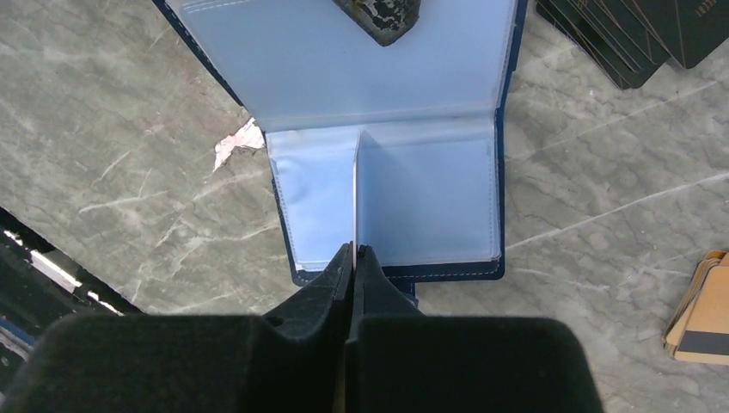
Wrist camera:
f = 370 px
What's the distance from the claw tips to the card located at (687, 23)? Answer in a sentence.
=> I estimate 147 mm.
